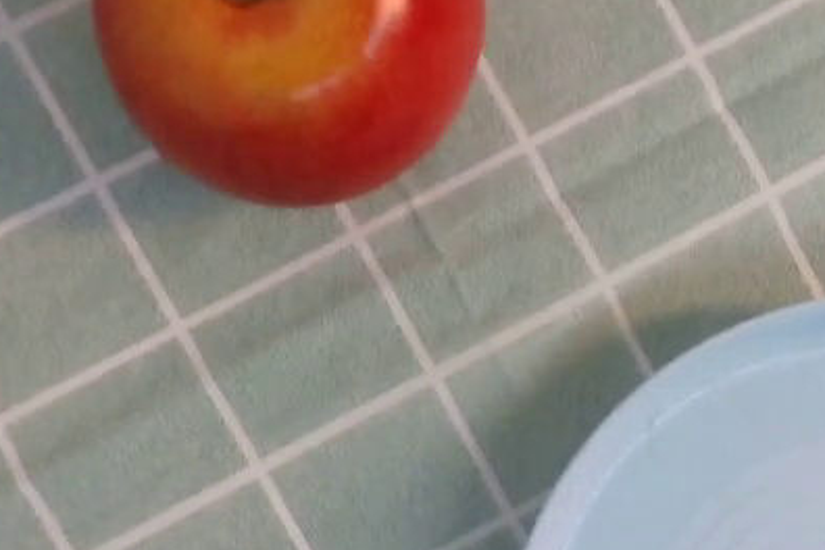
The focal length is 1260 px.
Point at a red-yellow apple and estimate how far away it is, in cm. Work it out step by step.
Position in the image: (286, 11)
Endpoints: (94, 25), (484, 25)
Span in the image = 484 - 94 = 390 px
Actual span ≈ 7.7 cm
Distance = focal length · actual span / span in the image = 1260 · 7.7 / 390 = 24.9 cm
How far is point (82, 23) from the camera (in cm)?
29.5
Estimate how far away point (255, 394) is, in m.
0.298
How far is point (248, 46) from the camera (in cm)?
23.5
